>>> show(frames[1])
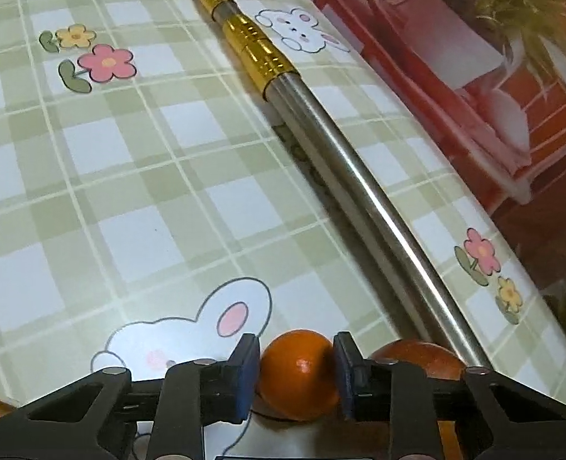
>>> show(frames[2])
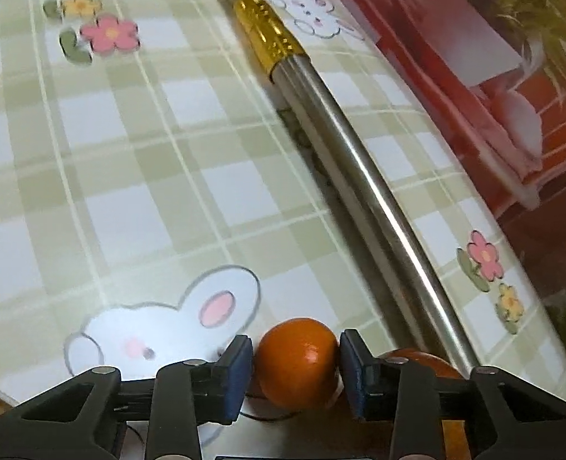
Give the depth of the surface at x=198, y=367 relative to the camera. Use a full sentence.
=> From where the picture was taken, the surface at x=198, y=367 is about 4.1 inches away.
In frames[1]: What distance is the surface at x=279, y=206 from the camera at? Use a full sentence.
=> The surface at x=279, y=206 has a depth from the camera of 9.2 inches.
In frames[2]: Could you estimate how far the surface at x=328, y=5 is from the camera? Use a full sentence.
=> In camera coordinates, the surface at x=328, y=5 has a depth of 14.7 inches.
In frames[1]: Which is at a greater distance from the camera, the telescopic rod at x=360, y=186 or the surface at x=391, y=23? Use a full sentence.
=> For the telescopic rod at x=360, y=186 versus the surface at x=391, y=23, the deeper object is the surface at x=391, y=23.
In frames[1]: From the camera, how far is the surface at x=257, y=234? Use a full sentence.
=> The image puts the surface at x=257, y=234 at a depth of 8.6 inches.
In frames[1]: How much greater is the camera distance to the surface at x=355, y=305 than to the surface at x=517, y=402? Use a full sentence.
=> How much farther the surface at x=355, y=305 is than the surface at x=517, y=402 from the camera: 5.8 inches.
